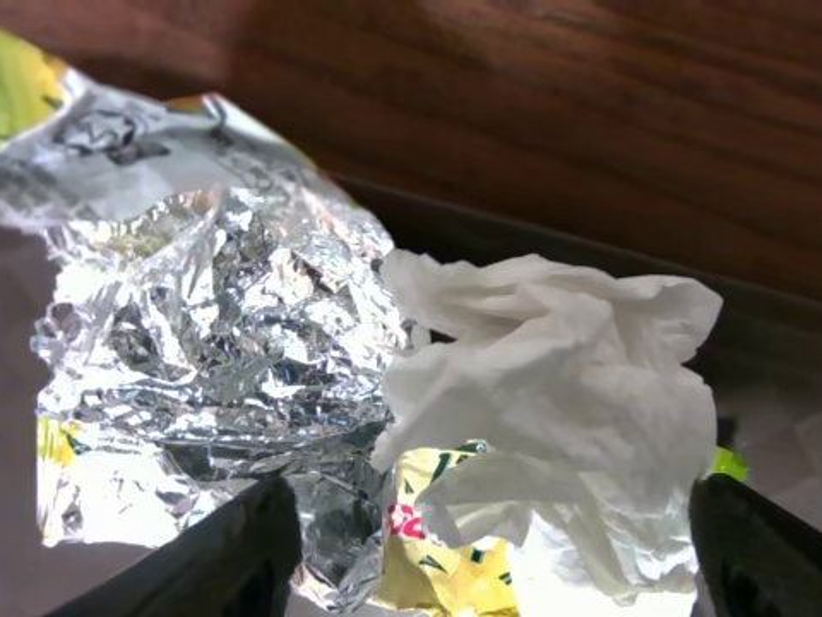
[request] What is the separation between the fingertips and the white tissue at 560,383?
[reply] 2.8 cm.
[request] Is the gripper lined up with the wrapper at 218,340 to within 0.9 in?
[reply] No.
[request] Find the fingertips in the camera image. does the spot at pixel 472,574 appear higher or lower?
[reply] Lower.
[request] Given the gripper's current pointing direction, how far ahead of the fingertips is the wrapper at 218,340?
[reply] 0.9 cm.
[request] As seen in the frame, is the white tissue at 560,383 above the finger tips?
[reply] Yes.
